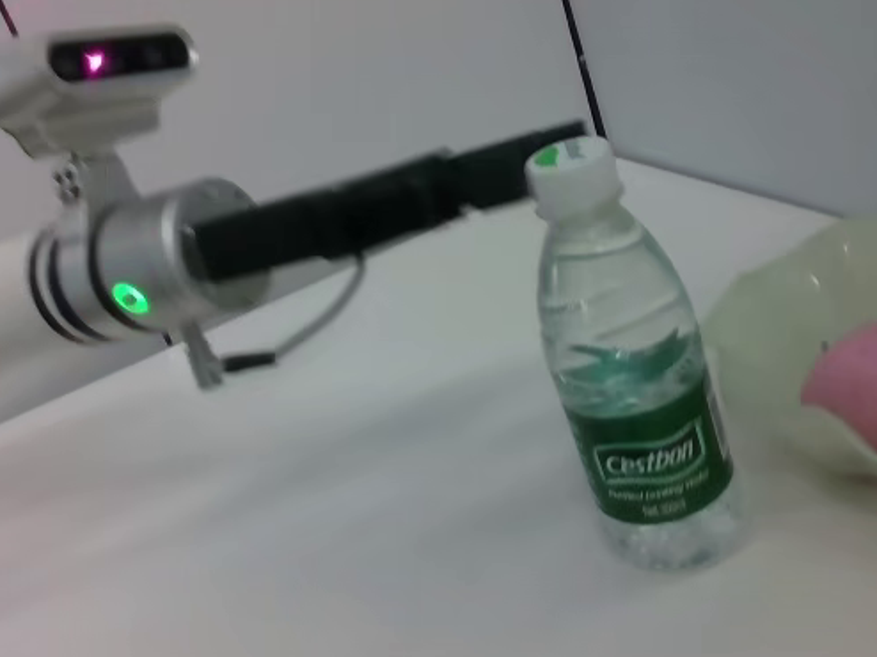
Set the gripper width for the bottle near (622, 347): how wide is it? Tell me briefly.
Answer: Maybe 5.7 cm.
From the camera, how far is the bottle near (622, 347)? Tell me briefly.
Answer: The depth is 39.3 cm.
